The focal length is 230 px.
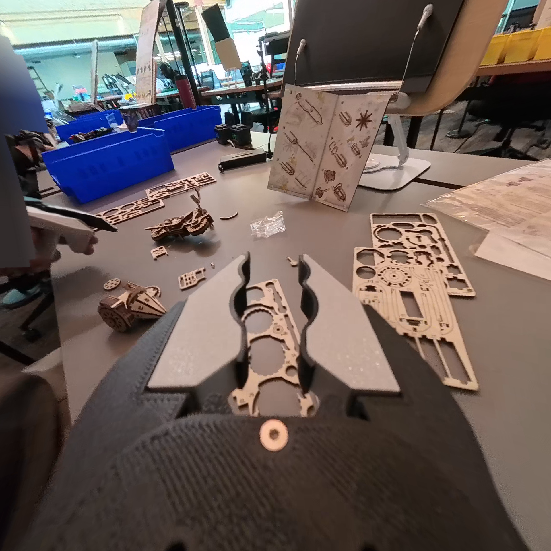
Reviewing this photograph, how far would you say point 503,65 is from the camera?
1.066 m

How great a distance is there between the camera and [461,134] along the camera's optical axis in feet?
8.361

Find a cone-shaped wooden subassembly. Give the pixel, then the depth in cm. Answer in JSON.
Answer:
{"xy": [128, 307], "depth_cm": 25.0}

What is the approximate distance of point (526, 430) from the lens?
0.495ft

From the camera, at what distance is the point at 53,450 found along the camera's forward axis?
0.218 meters

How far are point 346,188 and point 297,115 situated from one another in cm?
15.1

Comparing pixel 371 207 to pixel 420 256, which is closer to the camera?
pixel 420 256

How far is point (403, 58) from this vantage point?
31.1 centimetres

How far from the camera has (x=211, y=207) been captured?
47.5 cm

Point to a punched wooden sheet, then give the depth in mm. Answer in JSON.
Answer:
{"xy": [268, 343], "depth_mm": 226}

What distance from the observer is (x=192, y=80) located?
4.802 feet

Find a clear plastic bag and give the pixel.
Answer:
[267, 228]

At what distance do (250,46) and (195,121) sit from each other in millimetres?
5314

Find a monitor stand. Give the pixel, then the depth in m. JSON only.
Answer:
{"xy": [393, 170], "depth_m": 0.476}

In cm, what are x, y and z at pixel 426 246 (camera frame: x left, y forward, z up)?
(-19.1, 29.2, 3.6)

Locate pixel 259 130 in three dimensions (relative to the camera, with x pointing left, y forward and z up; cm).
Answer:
(25.4, 362.4, 227.8)

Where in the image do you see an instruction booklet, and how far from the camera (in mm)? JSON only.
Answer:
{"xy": [325, 149], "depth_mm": 401}

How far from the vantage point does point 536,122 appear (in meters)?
1.536

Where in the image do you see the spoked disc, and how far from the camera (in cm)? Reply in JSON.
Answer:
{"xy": [112, 283], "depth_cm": 32.7}

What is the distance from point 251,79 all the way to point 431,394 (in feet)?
10.086

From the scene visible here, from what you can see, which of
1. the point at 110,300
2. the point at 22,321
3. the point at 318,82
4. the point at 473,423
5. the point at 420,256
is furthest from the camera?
the point at 22,321

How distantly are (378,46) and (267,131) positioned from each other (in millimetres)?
2952

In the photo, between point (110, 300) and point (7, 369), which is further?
point (7, 369)
